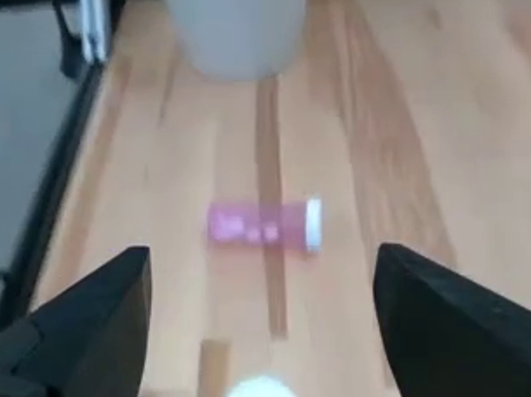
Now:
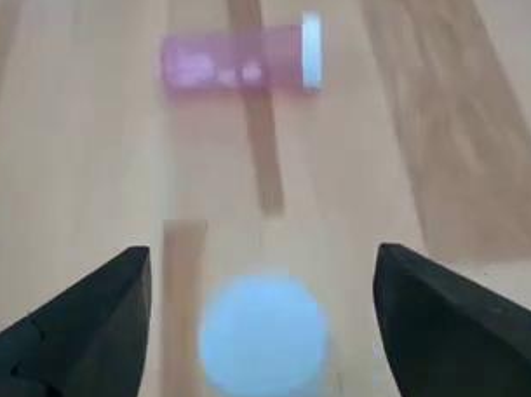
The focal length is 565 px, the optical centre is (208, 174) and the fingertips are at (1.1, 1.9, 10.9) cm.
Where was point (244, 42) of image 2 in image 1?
[267, 210]
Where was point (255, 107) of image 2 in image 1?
[271, 259]
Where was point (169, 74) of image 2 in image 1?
[212, 229]
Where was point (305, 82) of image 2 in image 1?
[308, 245]
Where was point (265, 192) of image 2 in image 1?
[275, 322]
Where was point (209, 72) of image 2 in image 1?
[241, 230]
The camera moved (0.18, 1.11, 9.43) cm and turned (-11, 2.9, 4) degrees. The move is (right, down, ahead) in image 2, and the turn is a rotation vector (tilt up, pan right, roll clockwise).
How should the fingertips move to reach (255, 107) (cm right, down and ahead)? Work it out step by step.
Same point in image 1: (271, 259)
Lens distortion: small
With the camera's turn undone = (271, 259) rotated by (11, -2.9, -4) degrees = (244, 146)
Shift in y = 146 − 107 = 39 px
Pixels from centre = 146 − 174 = -28 px
Depth = (focal length × move down − pixels from centre × move ahead) / shift = (565 × 1.11 − (-28) × 9.43) / 39 = (627.15 − (-264.04)) / 39 = 891.19 / 39 = 22.9 cm
Right of the camera = (x − centre x) × depth / focal length = (255 − 208) × 22.9 / 565 = 1.9 cm
Down from the camera = (y − centre y) × depth / focal length = (107 − 174) × 22.9 / 565 = -2.7 cm
Offset = (right, down, depth) − fingertips = (1.9, -2.7, 22.9) − (1.1, 1.9, 10.9) = (0.8, -4.6, 12.0) cm
Between the fingers? no
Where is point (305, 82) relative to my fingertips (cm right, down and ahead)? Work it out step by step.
Same point in image 1: (308, 245)
Lens distortion: small
With the camera's turn undone = (308, 245) rotated by (11, -2.9, -4) degrees = (279, 130)
Shift in y = 130 − 82 = 48 px
Pixels from centre = 130 − 174 = -44 px
Depth = (focal length × move down − pixels from centre × move ahead) / shift = (565 × 1.11 − (-44) × 9.43) / 48 = (627.15 − (-414.92)) / 48 = 1042.07 / 48 = 21.7 cm
Right of the camera = (x − centre x) × depth / focal length = (305 − 208) × 21.7 / 565 = 3.7 cm
Down from the camera = (y − centre y) × depth / focal length = (82 − 174) × 21.7 / 565 = -3.5 cm
Offset = (right, down, depth) − fingertips = (3.7, -3.5, 21.7) − (1.1, 1.9, 10.9) = (2.6, -5.4, 10.8) cm
Between the fingers? no
